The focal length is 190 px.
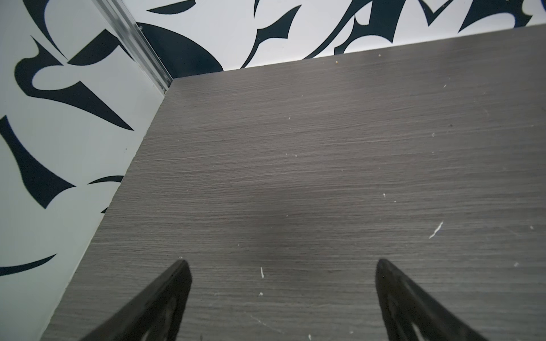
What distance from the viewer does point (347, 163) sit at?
25.7 cm

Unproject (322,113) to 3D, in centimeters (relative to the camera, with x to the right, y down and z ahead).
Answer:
(7.1, -7.6, 31.4)

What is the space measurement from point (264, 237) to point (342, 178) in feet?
0.390

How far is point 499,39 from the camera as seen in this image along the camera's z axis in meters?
0.337

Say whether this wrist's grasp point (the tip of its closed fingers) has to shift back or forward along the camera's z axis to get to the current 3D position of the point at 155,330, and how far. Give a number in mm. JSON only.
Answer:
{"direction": "back", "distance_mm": 31}

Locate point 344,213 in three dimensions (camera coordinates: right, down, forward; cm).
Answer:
(7.6, 5.5, 22.3)

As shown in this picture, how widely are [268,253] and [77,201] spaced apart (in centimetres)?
33.0

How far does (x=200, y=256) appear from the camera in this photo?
0.226 metres

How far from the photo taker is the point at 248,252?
218 millimetres

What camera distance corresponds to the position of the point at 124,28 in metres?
0.389

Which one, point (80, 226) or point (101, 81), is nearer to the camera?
point (80, 226)

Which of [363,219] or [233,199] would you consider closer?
[363,219]

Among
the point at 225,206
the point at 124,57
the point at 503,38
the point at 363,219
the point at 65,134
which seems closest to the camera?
the point at 363,219

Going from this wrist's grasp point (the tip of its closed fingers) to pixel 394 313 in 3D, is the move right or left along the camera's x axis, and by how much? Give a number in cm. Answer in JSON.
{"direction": "right", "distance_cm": 5.2}

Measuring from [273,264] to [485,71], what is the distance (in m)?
0.421

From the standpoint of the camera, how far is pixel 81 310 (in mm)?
217

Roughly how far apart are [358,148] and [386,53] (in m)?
0.227

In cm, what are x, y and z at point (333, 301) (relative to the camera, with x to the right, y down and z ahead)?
(5.2, 12.3, 18.2)

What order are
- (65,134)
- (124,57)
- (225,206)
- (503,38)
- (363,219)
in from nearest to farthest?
(363,219)
(225,206)
(65,134)
(503,38)
(124,57)

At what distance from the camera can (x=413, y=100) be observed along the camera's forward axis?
29.7 centimetres

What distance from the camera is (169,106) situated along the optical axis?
0.397m

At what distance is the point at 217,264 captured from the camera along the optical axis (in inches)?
8.55

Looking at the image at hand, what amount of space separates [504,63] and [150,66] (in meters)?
0.680

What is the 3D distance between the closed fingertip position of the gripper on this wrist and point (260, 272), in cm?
12.8

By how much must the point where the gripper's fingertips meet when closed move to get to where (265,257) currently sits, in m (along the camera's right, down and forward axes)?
(-0.015, 0.048, 0.119)

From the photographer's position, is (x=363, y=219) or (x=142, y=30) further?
(x=142, y=30)

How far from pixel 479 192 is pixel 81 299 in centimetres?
46.8
